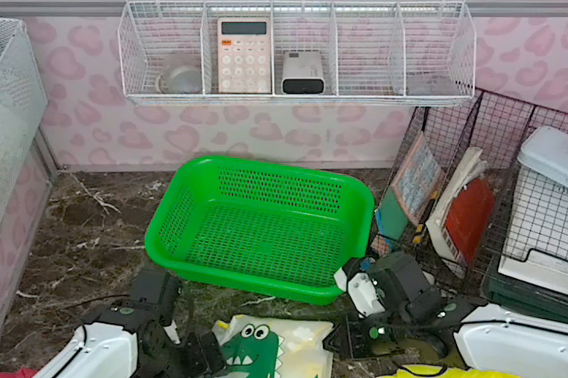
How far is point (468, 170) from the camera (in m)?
1.052
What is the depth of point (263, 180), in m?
1.124
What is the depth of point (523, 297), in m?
0.901
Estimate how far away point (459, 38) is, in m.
0.988
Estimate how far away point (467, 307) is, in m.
0.685
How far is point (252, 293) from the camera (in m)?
1.033
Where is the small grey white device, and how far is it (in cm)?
(302, 73), 92.7 cm
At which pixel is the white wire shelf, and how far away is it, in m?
(215, 39), 0.950 m
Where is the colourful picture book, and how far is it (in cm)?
(418, 180), 110.5 cm
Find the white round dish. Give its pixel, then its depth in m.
(184, 79), 0.945 m
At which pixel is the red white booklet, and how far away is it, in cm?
(459, 226), 103.3 cm
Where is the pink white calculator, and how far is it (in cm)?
(245, 46), 95.4 cm
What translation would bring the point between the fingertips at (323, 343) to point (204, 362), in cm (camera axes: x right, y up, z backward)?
-16.7, -0.3, 10.1
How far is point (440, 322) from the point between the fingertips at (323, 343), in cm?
25.9
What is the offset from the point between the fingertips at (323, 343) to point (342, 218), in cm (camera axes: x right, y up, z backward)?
4.7, 19.2, -22.2
